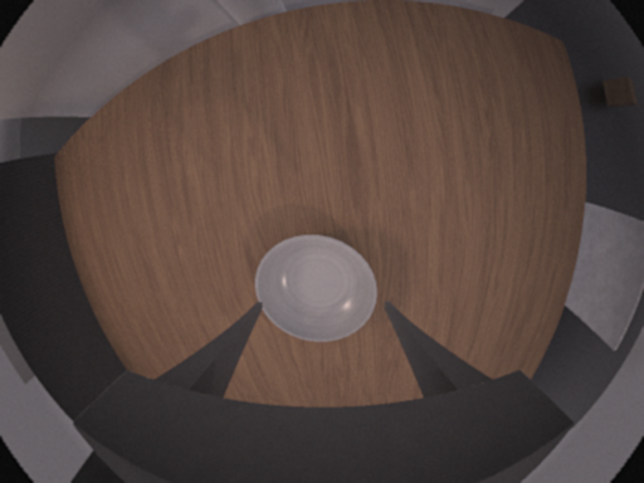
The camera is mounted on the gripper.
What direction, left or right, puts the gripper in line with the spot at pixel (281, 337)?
left
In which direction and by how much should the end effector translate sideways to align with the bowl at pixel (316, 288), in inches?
0.4 in to the left
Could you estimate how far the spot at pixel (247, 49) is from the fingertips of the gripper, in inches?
about 12.5 in
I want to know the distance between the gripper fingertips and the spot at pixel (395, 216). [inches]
about 6.1 in
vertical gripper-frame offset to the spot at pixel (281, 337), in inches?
5.2 in down
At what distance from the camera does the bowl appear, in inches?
about 12.0 in
